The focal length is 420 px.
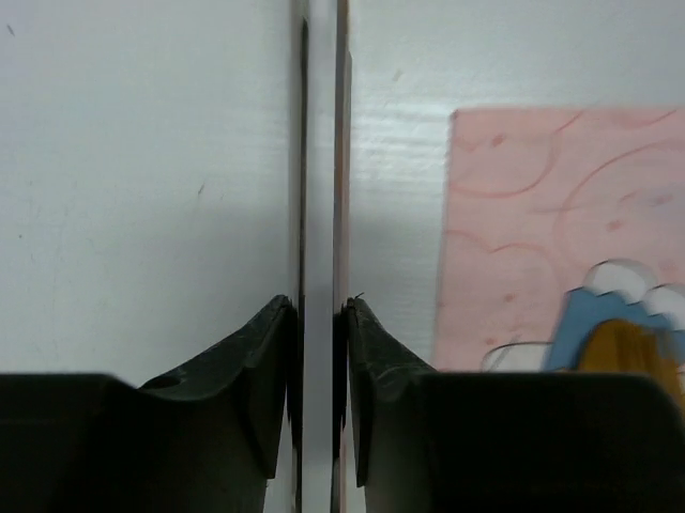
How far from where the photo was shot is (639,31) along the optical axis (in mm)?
163

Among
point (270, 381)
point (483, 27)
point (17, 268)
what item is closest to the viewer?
point (270, 381)

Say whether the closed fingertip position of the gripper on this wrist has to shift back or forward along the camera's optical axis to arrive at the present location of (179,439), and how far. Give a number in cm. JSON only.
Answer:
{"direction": "back", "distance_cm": 9.8}

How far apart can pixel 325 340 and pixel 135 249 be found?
0.093 m

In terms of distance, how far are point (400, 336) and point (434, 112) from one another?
95mm

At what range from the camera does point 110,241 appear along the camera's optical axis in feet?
0.605

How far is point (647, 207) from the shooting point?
0.565ft

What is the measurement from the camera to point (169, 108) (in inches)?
6.91

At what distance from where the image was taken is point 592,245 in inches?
6.91

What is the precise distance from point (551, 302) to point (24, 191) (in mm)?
236

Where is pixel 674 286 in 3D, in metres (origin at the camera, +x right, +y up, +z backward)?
(0.145, -0.011, -0.176)

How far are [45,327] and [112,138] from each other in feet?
0.304

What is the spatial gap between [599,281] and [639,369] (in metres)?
0.039

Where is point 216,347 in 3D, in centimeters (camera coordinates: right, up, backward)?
(-2.7, -2.0, -9.6)

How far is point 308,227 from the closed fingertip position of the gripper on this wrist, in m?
0.043

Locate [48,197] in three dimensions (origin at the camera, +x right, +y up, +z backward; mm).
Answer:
(-126, 28, -183)

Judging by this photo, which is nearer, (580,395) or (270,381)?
(580,395)

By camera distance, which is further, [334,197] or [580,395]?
[334,197]

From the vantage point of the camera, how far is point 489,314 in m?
0.182

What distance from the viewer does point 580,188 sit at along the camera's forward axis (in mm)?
172

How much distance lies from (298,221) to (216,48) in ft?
0.256

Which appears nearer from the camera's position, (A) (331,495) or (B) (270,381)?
(B) (270,381)

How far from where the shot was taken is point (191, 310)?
187 mm

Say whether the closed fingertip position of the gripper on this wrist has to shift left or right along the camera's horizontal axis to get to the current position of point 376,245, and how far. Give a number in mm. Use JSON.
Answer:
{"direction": "right", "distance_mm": 23}

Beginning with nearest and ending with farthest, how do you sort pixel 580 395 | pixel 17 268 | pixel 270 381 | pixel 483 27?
pixel 580 395
pixel 270 381
pixel 483 27
pixel 17 268

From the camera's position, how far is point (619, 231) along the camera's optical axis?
17.4cm

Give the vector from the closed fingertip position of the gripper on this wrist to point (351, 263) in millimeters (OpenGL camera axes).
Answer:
(13, 16, -31)
